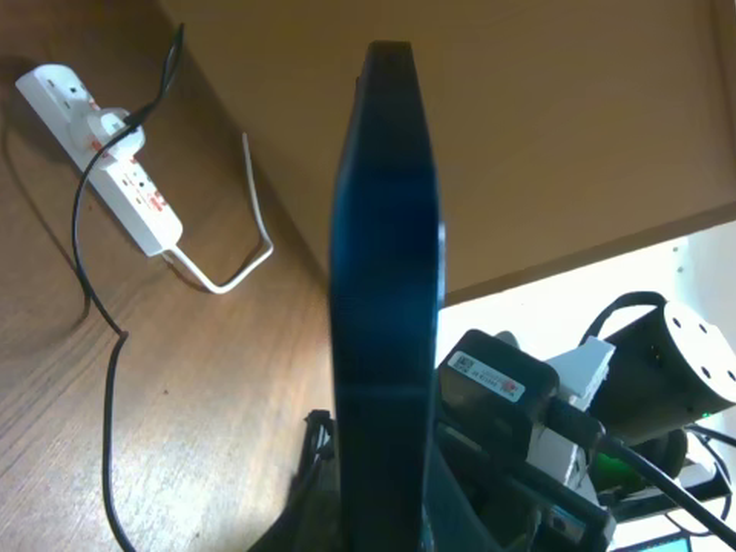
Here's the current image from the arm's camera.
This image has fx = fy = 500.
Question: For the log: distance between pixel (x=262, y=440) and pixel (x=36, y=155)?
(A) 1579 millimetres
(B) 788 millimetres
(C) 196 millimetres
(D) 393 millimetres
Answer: D

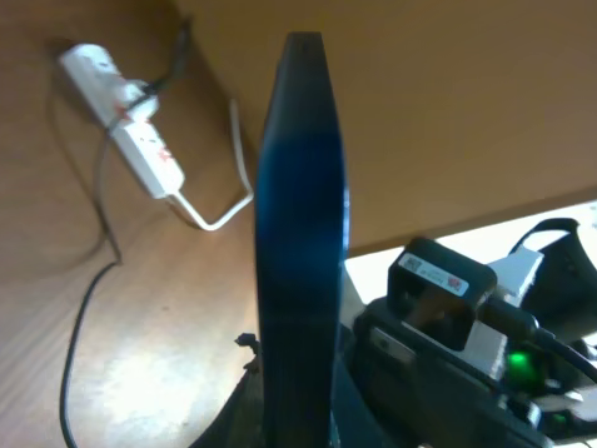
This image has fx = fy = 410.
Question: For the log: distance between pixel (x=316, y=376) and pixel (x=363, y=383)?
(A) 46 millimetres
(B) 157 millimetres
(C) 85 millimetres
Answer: B

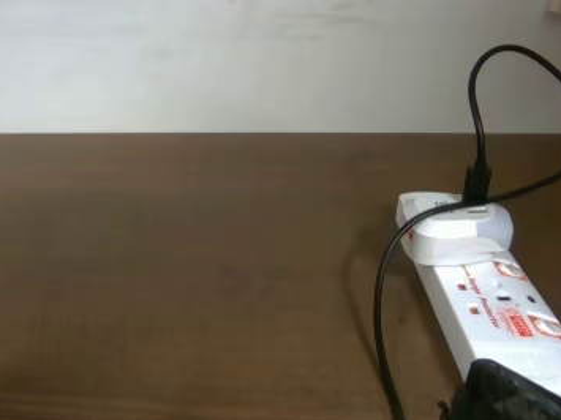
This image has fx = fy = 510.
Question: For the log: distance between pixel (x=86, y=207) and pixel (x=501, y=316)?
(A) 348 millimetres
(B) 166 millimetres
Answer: A

